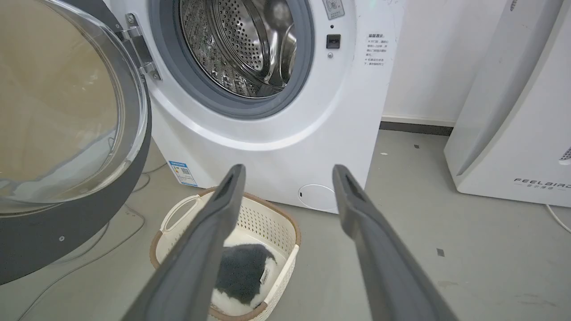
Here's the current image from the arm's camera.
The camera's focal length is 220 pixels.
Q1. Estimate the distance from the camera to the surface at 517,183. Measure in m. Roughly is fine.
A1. ~0.59 m

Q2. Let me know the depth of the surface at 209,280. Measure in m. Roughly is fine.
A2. ~0.07 m

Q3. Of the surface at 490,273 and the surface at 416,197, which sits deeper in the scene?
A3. the surface at 416,197

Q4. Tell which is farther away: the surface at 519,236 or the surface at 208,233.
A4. the surface at 519,236

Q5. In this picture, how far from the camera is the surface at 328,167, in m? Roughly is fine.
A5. ~0.53 m

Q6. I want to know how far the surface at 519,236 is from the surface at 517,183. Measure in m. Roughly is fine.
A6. ~0.15 m

